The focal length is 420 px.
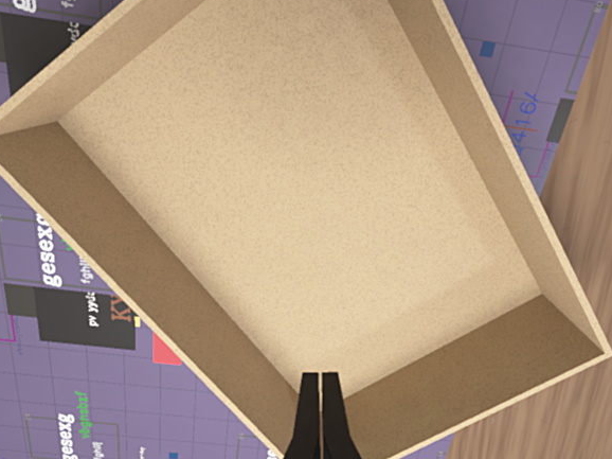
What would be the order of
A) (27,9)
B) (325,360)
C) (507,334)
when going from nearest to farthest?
(27,9) < (507,334) < (325,360)

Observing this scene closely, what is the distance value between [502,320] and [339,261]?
141 millimetres

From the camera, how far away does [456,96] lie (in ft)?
0.792

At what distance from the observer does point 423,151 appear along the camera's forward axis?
29.2 centimetres

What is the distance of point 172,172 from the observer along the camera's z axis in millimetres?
296

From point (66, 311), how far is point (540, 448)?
0.447 meters

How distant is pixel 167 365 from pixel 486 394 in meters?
0.253

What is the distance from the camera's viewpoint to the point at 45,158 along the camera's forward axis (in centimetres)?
25.0

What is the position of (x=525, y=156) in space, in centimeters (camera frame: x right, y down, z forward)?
(15.5, -5.1, 29.7)

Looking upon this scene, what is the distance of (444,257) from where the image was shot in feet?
1.055

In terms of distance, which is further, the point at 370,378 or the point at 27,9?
the point at 370,378

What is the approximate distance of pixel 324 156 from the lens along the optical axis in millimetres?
293

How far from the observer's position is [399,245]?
1.042ft

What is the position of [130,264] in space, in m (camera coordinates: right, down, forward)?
(-0.109, 0.022, 0.264)

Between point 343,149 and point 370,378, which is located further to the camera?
point 370,378

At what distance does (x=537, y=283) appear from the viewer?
0.329m

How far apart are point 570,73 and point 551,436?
0.325 metres
